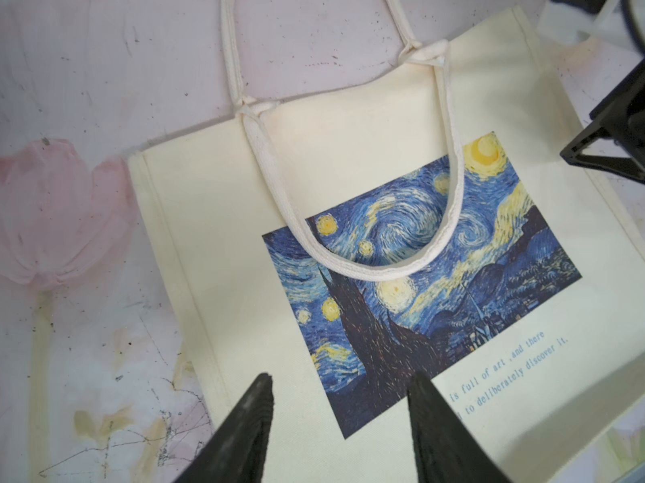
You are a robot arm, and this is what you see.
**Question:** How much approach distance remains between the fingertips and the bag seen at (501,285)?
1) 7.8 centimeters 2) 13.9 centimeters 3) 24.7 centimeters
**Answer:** 2)

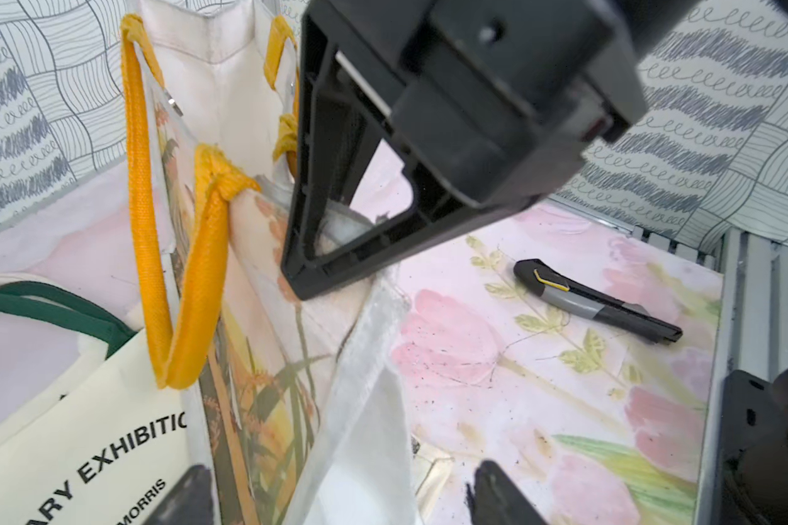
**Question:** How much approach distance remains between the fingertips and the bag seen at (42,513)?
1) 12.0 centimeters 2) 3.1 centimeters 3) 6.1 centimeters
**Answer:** 1)

